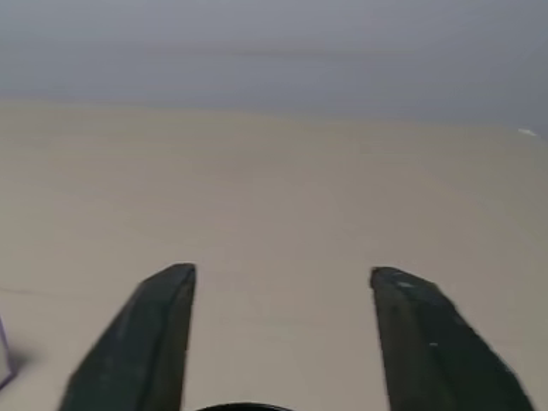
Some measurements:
<question>How far does the camera sit from the spot at pixel [267, 158], in meters?</question>
<answer>0.79</answer>
<question>Which is closer: the spot at pixel [456, 98], the spot at pixel [407, 233]?</question>
<answer>spot at pixel [407, 233]</answer>
<question>How far is the spot at pixel [408, 325] from where the picture was taken, in meters?</question>
<answer>0.10</answer>
<question>How far does the spot at pixel [27, 68] lie from the point of view of this shot, in meters?</question>
<answer>1.32</answer>
<question>What depth does the camera see the spot at pixel [192, 31] at, in meters?</question>
<answer>1.26</answer>
<question>Depth to the spot at pixel [223, 17], please. (in meters)</question>
<answer>1.24</answer>
<question>How much distance lies between the spot at pixel [408, 325] and the spot at pixel [456, 98], point to point, in meters?</question>
<answer>1.29</answer>
